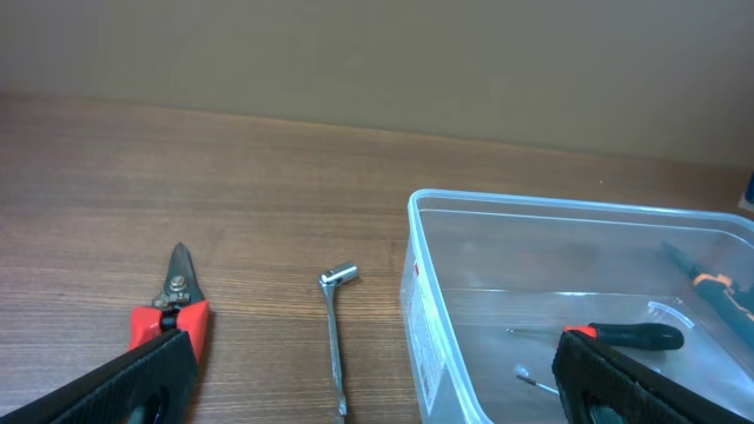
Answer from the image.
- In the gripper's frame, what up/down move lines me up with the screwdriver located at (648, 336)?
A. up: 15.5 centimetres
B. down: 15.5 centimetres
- B.
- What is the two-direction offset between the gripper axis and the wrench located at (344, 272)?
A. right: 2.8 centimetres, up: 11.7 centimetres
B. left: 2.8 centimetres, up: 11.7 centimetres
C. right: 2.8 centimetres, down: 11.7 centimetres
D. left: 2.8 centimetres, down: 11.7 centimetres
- D.
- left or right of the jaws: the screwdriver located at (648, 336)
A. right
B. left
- A.
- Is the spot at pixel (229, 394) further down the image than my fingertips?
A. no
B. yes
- B.
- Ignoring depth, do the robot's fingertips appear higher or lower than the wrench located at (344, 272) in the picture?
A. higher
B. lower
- B.
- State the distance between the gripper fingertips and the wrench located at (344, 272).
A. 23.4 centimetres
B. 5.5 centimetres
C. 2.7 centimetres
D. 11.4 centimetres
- A.
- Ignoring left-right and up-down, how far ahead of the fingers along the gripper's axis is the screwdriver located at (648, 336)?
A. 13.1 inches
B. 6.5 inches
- B.
